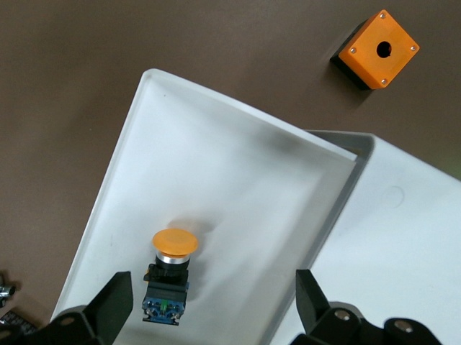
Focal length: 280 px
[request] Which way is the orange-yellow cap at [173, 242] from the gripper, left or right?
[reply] left
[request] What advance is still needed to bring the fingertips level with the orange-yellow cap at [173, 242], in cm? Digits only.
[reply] 6.5
